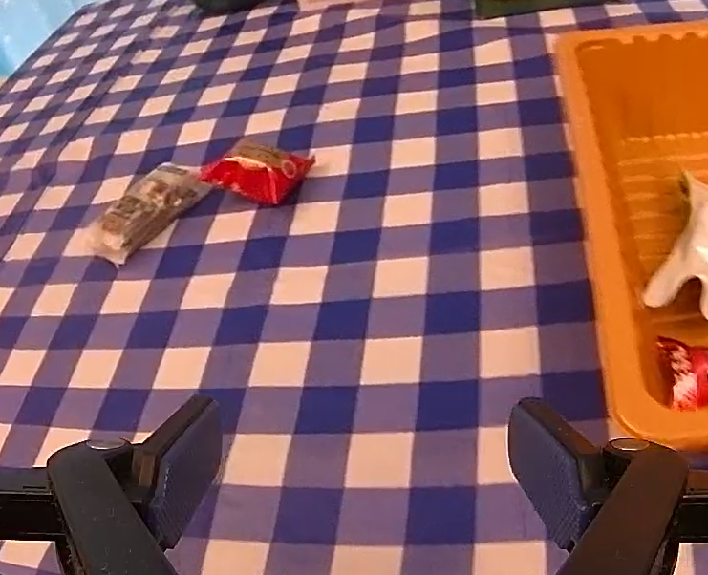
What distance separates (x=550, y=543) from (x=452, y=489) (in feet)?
0.156

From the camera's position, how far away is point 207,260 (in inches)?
16.65

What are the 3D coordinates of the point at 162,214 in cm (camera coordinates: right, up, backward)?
(-12.3, 4.6, -44.8)

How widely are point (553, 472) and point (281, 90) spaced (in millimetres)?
481

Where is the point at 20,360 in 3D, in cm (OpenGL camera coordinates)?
(-20.2, -4.6, -40.1)

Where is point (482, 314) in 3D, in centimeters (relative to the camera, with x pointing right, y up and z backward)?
(6.2, -1.3, -34.5)

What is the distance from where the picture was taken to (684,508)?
0.081 m

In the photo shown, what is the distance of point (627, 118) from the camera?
15.65 inches

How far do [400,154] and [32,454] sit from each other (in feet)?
0.934

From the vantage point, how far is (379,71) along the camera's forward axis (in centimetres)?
52.5

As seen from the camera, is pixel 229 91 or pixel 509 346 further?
pixel 229 91

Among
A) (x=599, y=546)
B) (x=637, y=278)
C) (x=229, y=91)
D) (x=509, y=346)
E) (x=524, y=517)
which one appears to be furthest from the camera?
(x=229, y=91)

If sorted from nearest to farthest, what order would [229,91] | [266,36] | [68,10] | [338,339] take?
[338,339]
[229,91]
[266,36]
[68,10]

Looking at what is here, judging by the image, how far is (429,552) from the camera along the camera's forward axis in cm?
26.6

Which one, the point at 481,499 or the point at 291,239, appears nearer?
the point at 481,499

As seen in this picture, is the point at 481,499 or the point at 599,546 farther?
the point at 481,499

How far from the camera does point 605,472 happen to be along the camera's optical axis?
9.5 cm

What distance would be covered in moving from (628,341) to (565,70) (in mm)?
185

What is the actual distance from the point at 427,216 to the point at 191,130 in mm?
222

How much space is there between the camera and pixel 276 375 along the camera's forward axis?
35.0cm

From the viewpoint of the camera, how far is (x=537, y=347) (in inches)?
12.74

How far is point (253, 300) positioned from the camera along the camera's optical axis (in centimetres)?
39.0

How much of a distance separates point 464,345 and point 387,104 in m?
0.222
